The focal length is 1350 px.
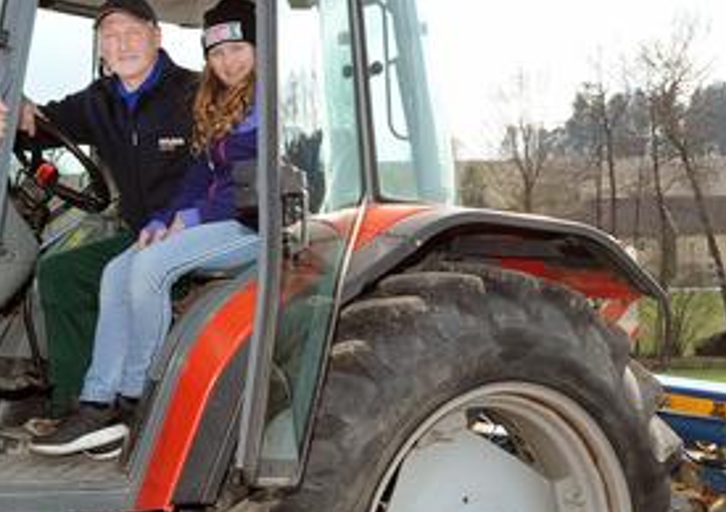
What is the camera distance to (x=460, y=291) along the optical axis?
329cm

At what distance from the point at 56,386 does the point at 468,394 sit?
110cm

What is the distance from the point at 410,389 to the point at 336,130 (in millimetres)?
648

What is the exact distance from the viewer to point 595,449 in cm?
352

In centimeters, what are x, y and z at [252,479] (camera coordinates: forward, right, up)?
(286, -24, -48)

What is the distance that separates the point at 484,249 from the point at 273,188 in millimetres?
1131

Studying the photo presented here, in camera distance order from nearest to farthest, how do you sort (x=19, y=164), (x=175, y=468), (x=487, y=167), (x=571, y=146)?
(x=175, y=468) → (x=19, y=164) → (x=487, y=167) → (x=571, y=146)

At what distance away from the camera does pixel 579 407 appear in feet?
11.3

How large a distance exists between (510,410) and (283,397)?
0.78 meters

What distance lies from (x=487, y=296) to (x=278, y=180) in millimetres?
727

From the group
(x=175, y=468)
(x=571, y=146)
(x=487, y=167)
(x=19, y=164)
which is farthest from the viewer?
(x=571, y=146)

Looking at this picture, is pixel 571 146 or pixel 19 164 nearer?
pixel 19 164

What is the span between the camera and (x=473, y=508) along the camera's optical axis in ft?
11.4

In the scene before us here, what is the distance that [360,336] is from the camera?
315cm

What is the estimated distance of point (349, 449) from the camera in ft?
9.79

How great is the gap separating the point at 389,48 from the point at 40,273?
43.5 inches

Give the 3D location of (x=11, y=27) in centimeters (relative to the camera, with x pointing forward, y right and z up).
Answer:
(306, -78, 51)

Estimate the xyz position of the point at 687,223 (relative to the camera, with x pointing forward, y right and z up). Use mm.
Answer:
(47062, 11326, 1136)

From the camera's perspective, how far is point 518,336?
3.30 m

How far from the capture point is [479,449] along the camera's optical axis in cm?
355

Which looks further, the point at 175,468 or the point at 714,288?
the point at 714,288

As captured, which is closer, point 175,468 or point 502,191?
point 175,468

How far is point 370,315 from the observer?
318 cm
